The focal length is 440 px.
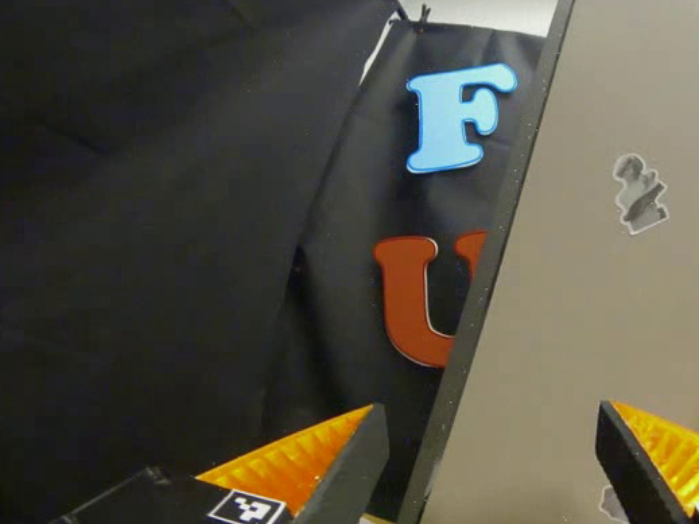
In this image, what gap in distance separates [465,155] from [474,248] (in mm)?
254

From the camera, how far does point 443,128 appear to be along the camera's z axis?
99.8 cm

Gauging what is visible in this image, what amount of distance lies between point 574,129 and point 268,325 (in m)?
0.81

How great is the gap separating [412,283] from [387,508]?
0.62 metres

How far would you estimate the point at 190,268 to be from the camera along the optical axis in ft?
2.54

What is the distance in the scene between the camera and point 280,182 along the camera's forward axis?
919 mm

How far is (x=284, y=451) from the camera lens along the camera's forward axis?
0.394 ft

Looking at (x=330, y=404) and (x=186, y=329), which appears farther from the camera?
(x=330, y=404)

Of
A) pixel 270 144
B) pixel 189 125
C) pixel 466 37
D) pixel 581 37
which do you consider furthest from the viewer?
pixel 466 37

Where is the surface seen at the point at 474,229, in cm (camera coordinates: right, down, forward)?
(27.9, -8.2, 94.8)

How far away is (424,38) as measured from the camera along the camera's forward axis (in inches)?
42.29

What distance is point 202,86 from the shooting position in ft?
2.26

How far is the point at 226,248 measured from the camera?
83.8cm

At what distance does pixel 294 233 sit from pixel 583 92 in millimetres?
767

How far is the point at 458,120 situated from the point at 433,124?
65 mm

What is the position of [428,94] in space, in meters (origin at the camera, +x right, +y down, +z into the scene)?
(0.180, -0.478, 1.023)

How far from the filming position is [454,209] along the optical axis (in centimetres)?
97.2

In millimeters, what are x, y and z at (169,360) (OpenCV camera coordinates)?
(-357, 209, 757)

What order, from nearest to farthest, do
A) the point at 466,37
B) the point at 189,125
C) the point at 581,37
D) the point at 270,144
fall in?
the point at 581,37 → the point at 189,125 → the point at 270,144 → the point at 466,37

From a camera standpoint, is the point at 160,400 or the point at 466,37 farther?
the point at 466,37

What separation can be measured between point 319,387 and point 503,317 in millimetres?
747

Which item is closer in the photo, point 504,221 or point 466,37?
point 504,221

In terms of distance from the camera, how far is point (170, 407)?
0.76 meters
